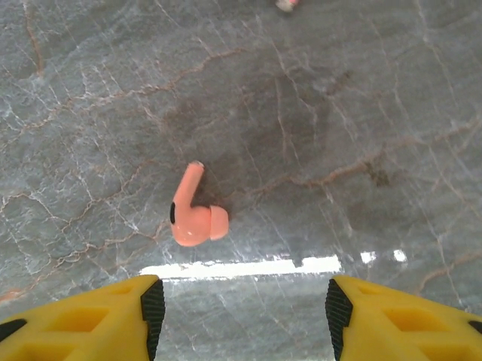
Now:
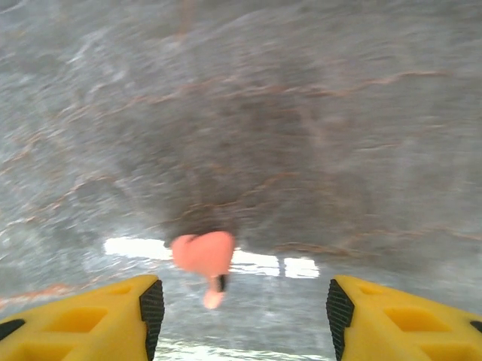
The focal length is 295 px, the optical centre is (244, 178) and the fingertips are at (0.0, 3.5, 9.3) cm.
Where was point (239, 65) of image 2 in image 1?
[88, 83]
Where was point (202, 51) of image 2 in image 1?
[59, 79]
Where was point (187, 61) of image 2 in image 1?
[51, 89]
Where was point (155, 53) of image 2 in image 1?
[27, 89]
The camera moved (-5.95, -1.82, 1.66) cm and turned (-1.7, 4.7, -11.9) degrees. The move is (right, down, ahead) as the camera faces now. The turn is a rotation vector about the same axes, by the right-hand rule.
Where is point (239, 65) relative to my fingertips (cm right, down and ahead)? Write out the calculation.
In image 1: (88, 83)
Lens distortion: small
Corrected for the turn = (88, 83) rotated by (1.7, -4.7, 11.9) degrees = (79, 34)
Disparity in x = 79 - 239 = -160 px
Pixels from centre = 79 - 244 = -165 px
Depth = (focal length × move right - pixels from centre × move ahead) / disparity = (295 × (-5.95) - (-165) × 1.66) / (-160) = (-1755.25 - (-273.9)) / (-160) = -1481.35 / (-160) = 9.3 cm
Right of the camera = (x - centre x) × depth / focal length = (239 - 244) × 9.3 / 295 = -0.2 cm
Down from the camera = (y - centre y) × depth / focal length = (65 - 178) × 9.3 / 295 = -3.6 cm
From the fingertips = (right, down, depth) - fingertips = (-0.2, -3.6, 9.3) - (0.0, 3.5, 9.3) = (-0.2, -7.1, 0.0) cm
If I closed now, would that point be between the fingertips? no
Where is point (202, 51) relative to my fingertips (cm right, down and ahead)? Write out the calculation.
In image 1: (59, 79)
Lens distortion: small
Corrected for the turn = (59, 79) rotated by (1.7, -4.7, 11.9) degrees = (49, 22)
Disparity in x = 49 - 202 = -153 px
Pixels from centre = 49 - 244 = -195 px
Depth = (focal length × move right - pixels from centre × move ahead) / disparity = (295 × (-5.95) - (-195) × 1.66) / (-153) = (-1755.25 - (-323.7)) / (-153) = -1431.55 / (-153) = 9.4 cm
Right of the camera = (x - centre x) × depth / focal length = (202 - 244) × 9.4 / 295 = -1.3 cm
Down from the camera = (y - centre y) × depth / focal length = (51 - 178) × 9.4 / 295 = -4.0 cm
From the fingertips = (right, down, depth) - fingertips = (-1.3, -4.0, 9.4) - (0.0, 3.5, 9.3) = (-1.3, -7.5, 0.1) cm
If I closed now, would that point be between the fingertips? no
